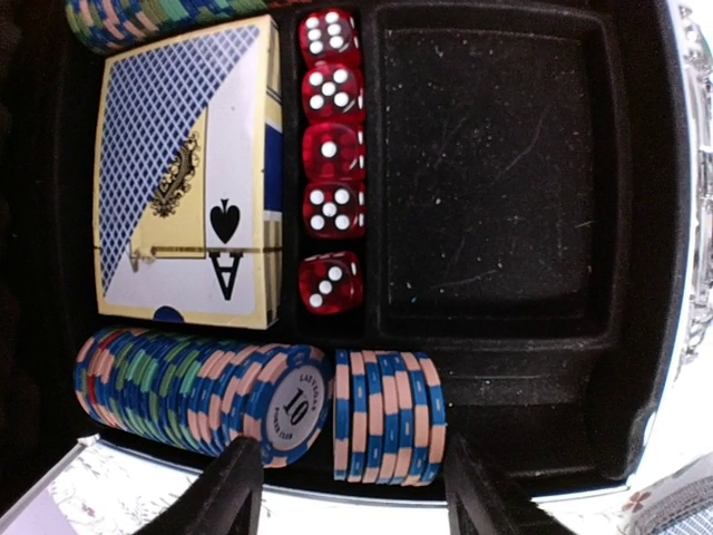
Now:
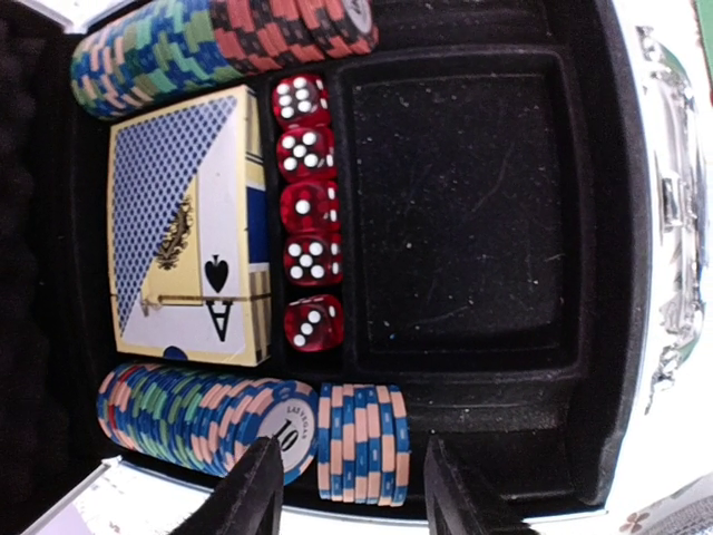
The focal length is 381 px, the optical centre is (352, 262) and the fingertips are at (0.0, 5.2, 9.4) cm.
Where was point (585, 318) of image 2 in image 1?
[618, 286]
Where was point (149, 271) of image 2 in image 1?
[142, 219]
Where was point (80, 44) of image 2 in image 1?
out of view
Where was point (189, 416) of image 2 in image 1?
[186, 388]
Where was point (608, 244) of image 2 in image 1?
[645, 212]
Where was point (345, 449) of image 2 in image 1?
[372, 423]
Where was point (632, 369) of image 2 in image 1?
[670, 337]
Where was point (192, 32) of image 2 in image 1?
out of view
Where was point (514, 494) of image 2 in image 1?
[537, 470]
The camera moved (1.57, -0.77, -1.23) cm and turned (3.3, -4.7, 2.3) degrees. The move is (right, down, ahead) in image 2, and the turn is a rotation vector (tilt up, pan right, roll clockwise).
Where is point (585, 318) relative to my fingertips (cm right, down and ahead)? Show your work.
Match in image 1: (618, 286)
Lens distortion: too large to triangulate
Depth ≈ 9.7 cm
Right of the camera ≈ 6.8 cm
Down from the camera ≈ 1.6 cm
Offset = (right, down, depth) - fingertips = (6.8, 1.6, 9.7) - (0.0, 5.2, 9.4) = (6.8, -3.6, 0.3) cm
Would the fingertips close on that exact spot? no
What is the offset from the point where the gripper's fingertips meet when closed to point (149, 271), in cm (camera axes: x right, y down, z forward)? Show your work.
Match in image 1: (142, 219)
Lens distortion: noticeable, but triangulation still works here
Without the rotation = (142, 219) rotated by (-3.3, 4.7, -2.3) degrees = (181, 250)
Shift in x = 181 - 149 = 32 px
Pixels from centre = 181 - 352 = -171 px
Depth = (focal length × move right - pixels from centre × move ahead) / shift = (381 × 1.57 - (-171) × (-1.23)) / 32 = (598.17 - 210.33) / 32 = 387.84 / 32 = 12.1 cm
Right of the camera ≈ -7.1 cm
Down from the camera ≈ 0.3 cm
Offset = (right, down, depth) - fingertips = (-7.1, 0.3, 12.1) - (0.0, 5.2, 9.4) = (-7.1, -4.9, 2.7) cm
Would the fingertips close on that exact spot? no
